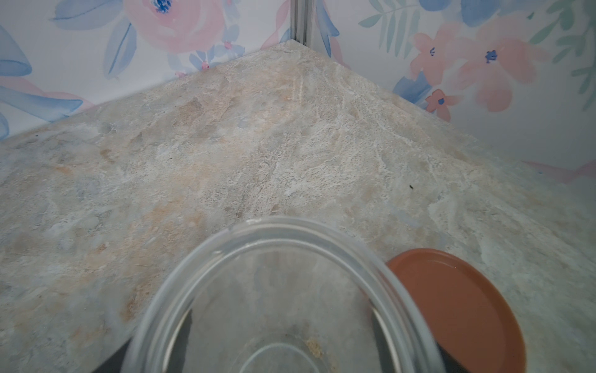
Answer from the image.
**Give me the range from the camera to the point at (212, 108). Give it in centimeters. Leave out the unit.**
30

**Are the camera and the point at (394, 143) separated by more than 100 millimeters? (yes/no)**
Yes

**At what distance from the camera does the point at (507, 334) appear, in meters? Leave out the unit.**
0.13

